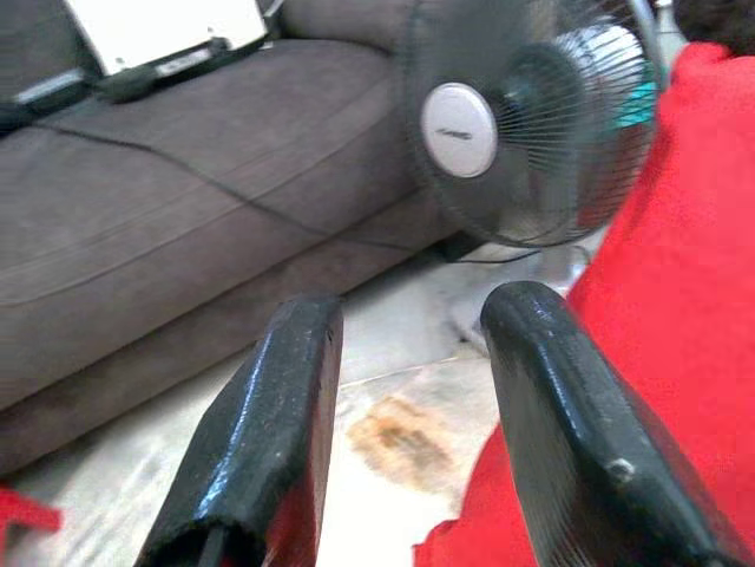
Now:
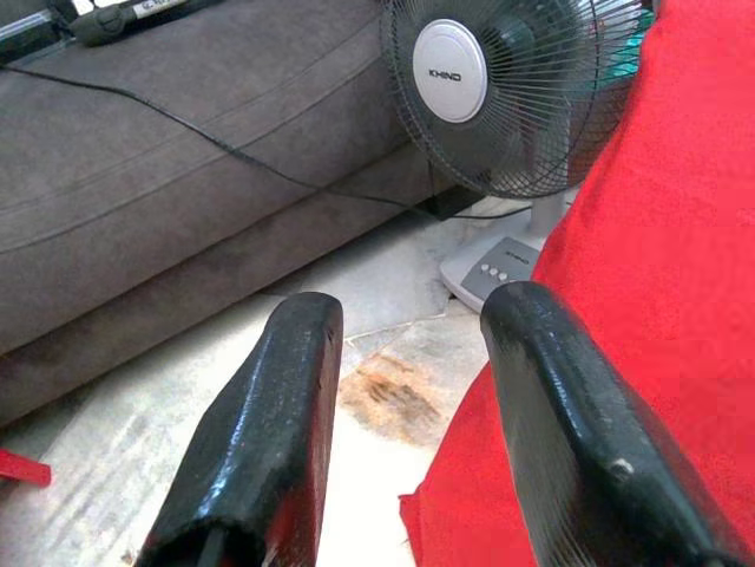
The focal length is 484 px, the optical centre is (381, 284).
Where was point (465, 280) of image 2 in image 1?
[475, 323]
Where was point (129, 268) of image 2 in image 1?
[147, 314]
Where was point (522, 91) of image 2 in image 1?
[529, 145]
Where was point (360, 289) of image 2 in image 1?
[370, 332]
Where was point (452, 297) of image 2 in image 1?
[463, 340]
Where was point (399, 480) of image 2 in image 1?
[410, 527]
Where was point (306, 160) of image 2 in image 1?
[319, 208]
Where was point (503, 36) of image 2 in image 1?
[509, 94]
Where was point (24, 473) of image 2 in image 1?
[34, 517]
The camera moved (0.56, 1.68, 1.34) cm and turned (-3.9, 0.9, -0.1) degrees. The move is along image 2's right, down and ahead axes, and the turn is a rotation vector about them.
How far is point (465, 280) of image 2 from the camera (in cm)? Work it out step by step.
Same point in image 1: (475, 323)
Lens distortion: small
With the camera's turn undone = (475, 323) rotated by (3.9, -0.9, 0.1) degrees = (467, 290)
Disparity in y = 290 − 280 = 10 px
Pixels from centre = 290 − 284 = 6 px
Depth = (focal length × move down − pixels from centre × move ahead) / disparity = (484 × 1.68 − 6 × 1.34) / 10 = (813.12 − 8.04) / 10 = 805.08 / 10 = 80.5 cm
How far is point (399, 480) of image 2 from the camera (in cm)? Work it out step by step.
Same point in image 1: (410, 527)
Lens distortion: small
With the camera's turn undone = (410, 527) rotated by (3.9, -0.9, 0.1) degrees = (401, 487)
Disparity in y = 487 − 480 = 7 px, too small to triangulate
Depth by eye ≈ 63.0 cm
